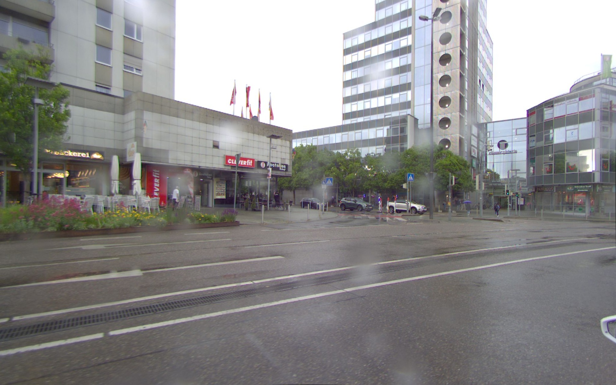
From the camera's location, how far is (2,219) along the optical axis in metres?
9.25

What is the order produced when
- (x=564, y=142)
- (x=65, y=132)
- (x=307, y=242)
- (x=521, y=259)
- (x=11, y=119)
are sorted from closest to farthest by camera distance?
(x=521, y=259)
(x=307, y=242)
(x=11, y=119)
(x=65, y=132)
(x=564, y=142)

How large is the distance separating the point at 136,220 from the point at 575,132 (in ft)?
177

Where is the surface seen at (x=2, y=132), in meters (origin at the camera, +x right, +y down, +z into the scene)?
(-15.33, -2.97, 15.74)

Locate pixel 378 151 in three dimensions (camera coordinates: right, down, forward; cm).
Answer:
(1233, -755, 5720)

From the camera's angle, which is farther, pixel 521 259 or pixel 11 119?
pixel 11 119

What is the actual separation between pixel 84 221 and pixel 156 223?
2.17 metres

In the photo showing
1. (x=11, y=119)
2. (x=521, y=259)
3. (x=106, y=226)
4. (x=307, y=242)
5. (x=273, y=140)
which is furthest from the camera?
(x=273, y=140)

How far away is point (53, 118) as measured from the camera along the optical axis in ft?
55.6

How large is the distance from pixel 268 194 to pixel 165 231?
21.5m

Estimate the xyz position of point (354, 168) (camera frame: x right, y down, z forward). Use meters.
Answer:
(8.25, -4.82, 59.81)

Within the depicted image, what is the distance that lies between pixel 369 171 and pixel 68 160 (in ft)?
139

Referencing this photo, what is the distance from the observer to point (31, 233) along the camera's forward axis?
30.1 feet

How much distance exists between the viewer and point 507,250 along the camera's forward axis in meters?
8.57

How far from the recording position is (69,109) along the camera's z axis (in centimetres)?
2048

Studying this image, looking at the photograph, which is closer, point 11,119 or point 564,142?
point 11,119

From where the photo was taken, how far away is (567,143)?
44.3 meters

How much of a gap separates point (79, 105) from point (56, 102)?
2.23 metres

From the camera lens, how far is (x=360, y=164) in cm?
6013

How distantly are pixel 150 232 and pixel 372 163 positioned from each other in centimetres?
4670

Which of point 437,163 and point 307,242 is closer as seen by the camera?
point 307,242

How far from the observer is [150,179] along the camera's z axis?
2300 cm

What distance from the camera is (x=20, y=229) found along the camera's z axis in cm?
898
